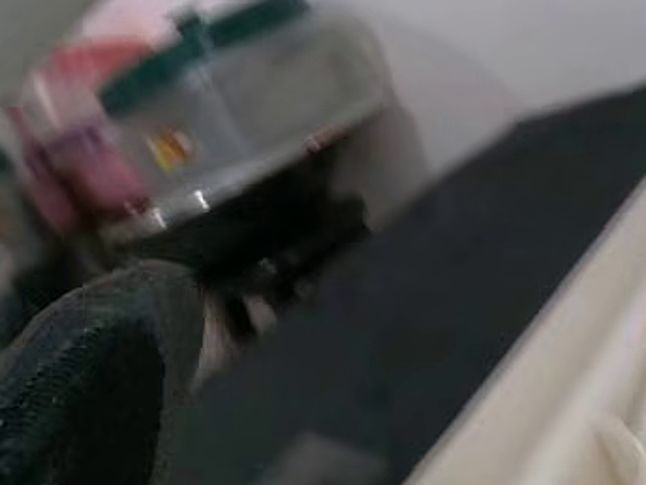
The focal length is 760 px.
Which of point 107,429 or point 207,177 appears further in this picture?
point 207,177

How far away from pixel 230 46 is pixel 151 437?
2.701 feet

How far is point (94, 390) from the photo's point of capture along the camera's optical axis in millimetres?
74

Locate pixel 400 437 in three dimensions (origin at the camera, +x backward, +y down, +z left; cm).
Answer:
(-33.7, 8.6, -3.5)

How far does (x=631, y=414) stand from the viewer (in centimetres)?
24.2

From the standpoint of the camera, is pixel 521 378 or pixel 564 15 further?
pixel 564 15

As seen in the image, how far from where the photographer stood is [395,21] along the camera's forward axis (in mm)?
938

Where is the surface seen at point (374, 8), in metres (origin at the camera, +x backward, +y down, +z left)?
(-0.947, -0.299, -0.066)

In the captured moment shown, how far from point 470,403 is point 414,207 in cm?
37.3

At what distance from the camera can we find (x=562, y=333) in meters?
0.297

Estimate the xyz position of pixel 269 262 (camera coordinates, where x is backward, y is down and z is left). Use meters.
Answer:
(-0.936, 0.024, 0.064)

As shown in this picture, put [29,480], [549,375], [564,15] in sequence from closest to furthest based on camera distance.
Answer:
[29,480], [549,375], [564,15]

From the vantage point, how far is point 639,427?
0.750 ft

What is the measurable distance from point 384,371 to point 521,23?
0.573 meters

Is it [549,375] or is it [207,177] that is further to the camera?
[207,177]

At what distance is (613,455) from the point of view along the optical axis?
226mm

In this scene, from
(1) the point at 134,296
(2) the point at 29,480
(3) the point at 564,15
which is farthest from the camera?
(3) the point at 564,15

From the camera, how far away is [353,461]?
0.334 metres

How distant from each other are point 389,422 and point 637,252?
139 mm

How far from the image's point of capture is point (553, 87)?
0.853 m

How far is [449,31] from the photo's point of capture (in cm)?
89.5

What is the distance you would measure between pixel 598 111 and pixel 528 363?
0.516 metres

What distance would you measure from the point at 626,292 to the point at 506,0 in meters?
0.605
